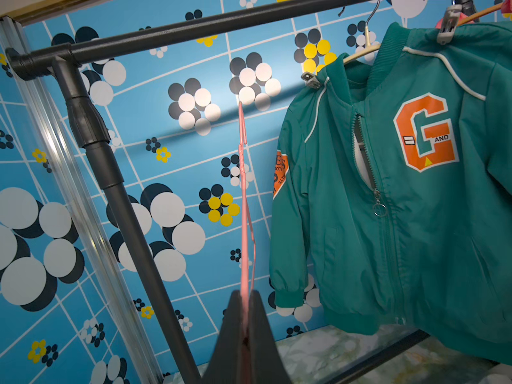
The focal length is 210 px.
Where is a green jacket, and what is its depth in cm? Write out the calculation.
Pixel: (430, 266)
Endpoints: (404, 28), (404, 323)
Size in the image = 323 - 28 = 295 px
Actual size ~ 46.1 cm
Distance = focal length * actual size / size in the image = 210 * 46.1 / 295 = 32.8 cm
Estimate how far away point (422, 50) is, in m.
0.289
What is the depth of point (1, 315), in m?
0.361
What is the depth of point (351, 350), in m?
0.543
